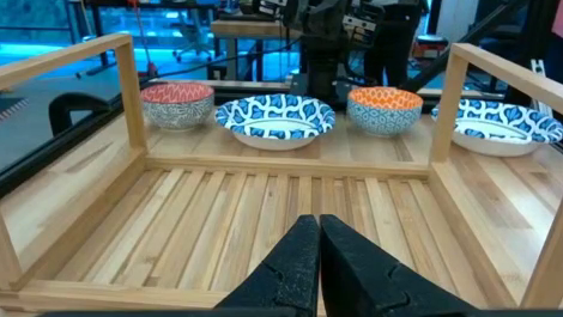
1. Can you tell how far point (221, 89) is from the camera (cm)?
about 81 centimetres
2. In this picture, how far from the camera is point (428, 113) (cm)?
about 73 centimetres
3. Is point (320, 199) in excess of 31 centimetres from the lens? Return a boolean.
true
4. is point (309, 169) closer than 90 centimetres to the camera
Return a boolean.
true
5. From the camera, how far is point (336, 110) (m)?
about 0.73 metres
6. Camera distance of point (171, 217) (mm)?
about 408 millimetres
